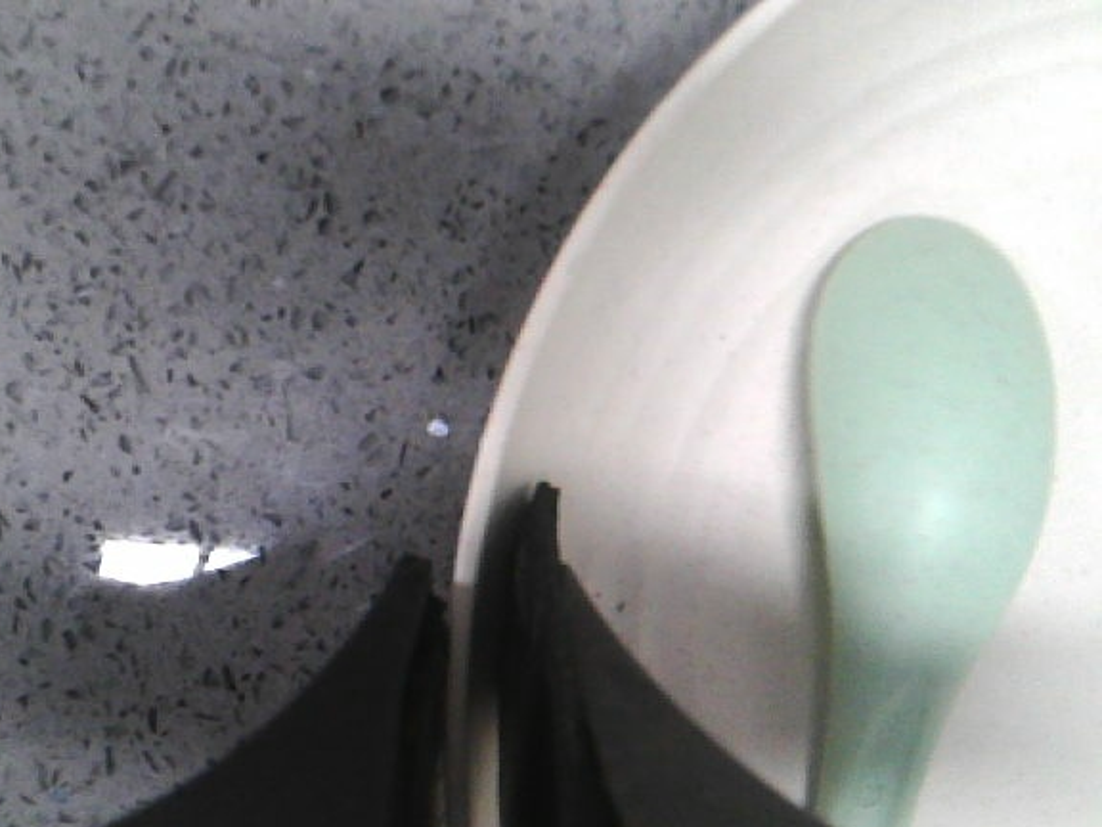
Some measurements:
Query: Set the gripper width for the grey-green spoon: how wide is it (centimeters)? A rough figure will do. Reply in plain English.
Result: The width of the grey-green spoon is 3cm.
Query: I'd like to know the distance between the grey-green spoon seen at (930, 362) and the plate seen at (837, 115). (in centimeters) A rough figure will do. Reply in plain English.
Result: The distance of the grey-green spoon seen at (930, 362) from the plate seen at (837, 115) is about 4cm.
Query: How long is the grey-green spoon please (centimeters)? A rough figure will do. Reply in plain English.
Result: Tip to tip, the grey-green spoon measures about 8cm.
